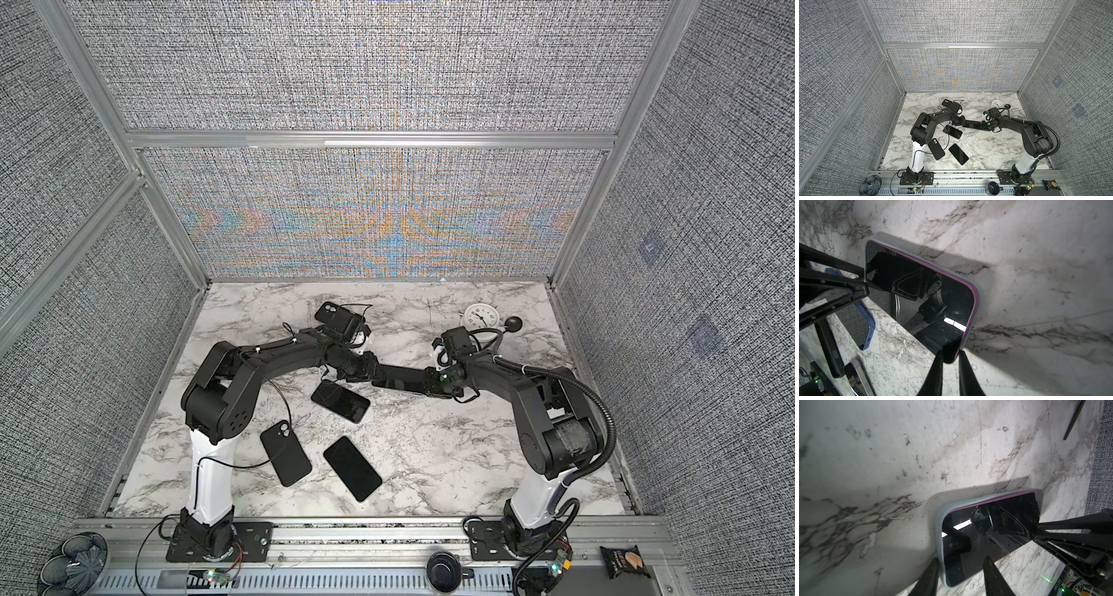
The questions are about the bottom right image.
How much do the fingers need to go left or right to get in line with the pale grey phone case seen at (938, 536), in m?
Left 0.016 meters.
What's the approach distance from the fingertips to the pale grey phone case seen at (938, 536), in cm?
0.5 centimeters.
